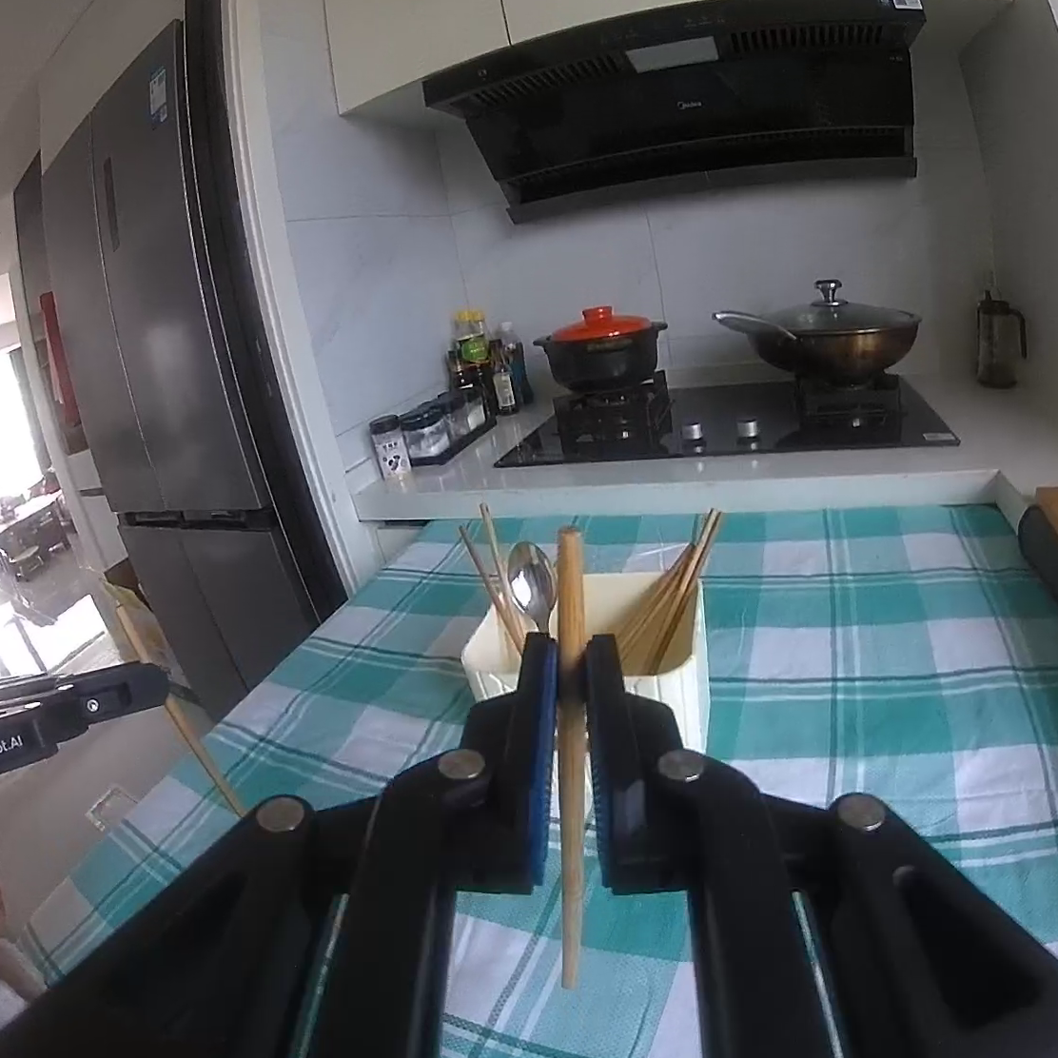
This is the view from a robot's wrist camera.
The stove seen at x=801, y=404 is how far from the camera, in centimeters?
Approx. 94 cm.

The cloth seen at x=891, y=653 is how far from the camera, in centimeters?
Approx. 47 cm.

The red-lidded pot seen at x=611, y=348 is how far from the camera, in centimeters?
Approx. 100 cm.

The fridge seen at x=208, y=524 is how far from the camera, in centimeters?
Approx. 114 cm.

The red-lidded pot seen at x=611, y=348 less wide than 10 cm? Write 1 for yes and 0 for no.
0

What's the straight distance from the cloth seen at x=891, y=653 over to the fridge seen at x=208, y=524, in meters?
Approx. 1.29 m.

